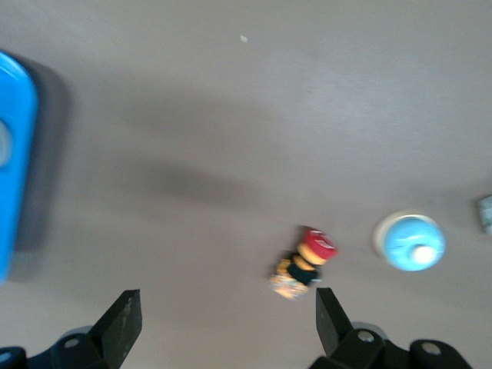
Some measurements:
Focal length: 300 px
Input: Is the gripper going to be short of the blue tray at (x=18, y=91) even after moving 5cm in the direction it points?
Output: yep
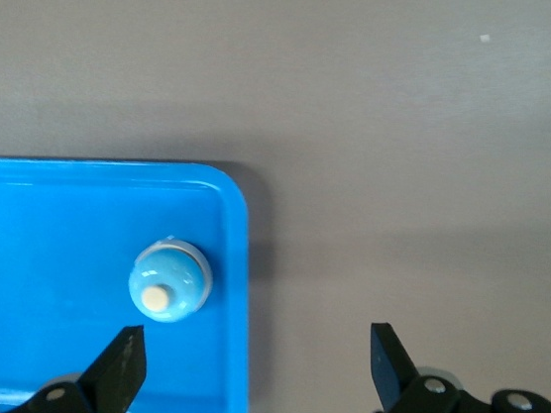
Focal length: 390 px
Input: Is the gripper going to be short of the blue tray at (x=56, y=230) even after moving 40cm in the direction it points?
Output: nope
